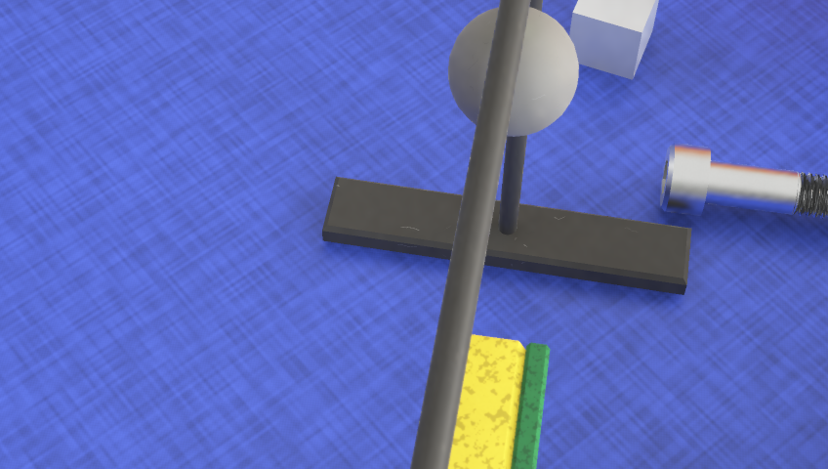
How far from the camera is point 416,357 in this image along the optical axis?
61.6 cm

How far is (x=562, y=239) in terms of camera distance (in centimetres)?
63.5

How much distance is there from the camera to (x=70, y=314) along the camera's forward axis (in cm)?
62.7

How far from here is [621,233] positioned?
2.091 feet

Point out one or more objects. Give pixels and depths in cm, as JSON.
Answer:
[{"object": "ball", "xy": [536, 74], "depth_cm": 42.5}]

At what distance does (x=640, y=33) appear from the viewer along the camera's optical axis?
0.67 m

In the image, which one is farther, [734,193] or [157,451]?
[734,193]

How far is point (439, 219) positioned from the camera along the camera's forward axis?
0.64 metres

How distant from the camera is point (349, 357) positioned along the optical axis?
0.62 m

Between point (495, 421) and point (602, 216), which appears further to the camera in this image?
point (602, 216)

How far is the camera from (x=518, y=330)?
24.54 inches

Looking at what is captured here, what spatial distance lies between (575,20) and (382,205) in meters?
0.13

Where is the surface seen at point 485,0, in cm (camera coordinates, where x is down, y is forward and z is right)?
(-11.7, 73.0, 3.6)

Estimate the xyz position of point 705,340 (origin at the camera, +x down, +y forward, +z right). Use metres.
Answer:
(0.045, 0.621, 0.124)

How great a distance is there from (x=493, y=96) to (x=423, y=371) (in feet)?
0.84

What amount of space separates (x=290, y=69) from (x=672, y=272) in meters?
0.21

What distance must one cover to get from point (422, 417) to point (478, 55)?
0.458ft

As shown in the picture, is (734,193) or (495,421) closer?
(495,421)
